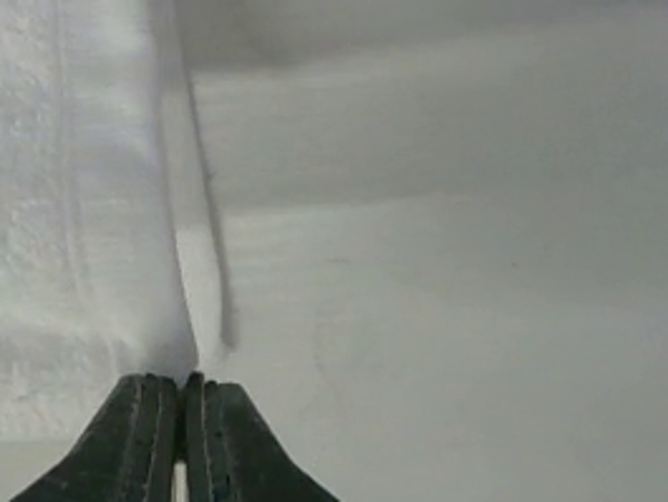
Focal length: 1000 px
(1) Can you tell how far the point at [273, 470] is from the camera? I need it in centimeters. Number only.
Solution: 9.9
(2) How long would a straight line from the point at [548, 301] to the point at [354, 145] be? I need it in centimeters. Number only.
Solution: 5.6
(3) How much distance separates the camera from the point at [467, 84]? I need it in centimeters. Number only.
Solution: 19.0
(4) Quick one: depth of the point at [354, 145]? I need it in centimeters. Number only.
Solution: 20.0
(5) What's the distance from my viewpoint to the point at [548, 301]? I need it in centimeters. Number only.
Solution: 22.0
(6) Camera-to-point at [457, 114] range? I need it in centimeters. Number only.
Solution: 19.4
